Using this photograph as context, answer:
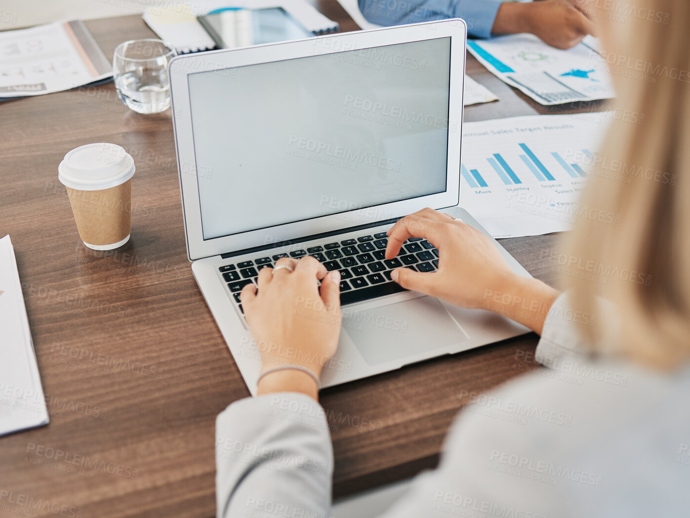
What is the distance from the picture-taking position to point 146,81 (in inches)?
47.4

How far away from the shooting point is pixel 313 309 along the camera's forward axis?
2.43 feet

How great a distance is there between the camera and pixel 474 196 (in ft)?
3.44

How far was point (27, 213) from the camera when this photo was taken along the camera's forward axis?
93cm

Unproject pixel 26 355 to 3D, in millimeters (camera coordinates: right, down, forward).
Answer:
(-364, 111, 702)

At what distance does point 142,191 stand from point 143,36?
2.05ft

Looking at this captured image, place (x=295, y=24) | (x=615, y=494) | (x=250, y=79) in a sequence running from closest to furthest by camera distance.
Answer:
1. (x=615, y=494)
2. (x=250, y=79)
3. (x=295, y=24)

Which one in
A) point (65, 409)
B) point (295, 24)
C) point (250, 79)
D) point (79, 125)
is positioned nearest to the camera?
point (65, 409)

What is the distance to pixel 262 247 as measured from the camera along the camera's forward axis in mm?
870

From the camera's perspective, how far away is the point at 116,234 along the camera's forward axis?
0.86 m

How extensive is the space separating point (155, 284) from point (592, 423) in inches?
22.5

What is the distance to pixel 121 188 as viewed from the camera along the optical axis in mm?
827

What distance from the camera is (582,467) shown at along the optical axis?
45 cm

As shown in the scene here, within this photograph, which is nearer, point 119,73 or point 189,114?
point 189,114

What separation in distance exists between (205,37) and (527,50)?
766 mm

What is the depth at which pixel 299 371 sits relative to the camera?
2.20 ft

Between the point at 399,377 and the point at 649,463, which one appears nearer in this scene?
the point at 649,463

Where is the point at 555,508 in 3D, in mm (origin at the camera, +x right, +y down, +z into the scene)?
(149, 177, 447)

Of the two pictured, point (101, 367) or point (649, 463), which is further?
point (101, 367)

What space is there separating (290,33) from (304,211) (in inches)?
27.8

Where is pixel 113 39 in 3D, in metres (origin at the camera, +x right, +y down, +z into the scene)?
(-0.54, -0.51, 1.43)

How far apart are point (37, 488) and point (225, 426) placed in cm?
18

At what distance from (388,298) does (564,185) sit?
462 millimetres
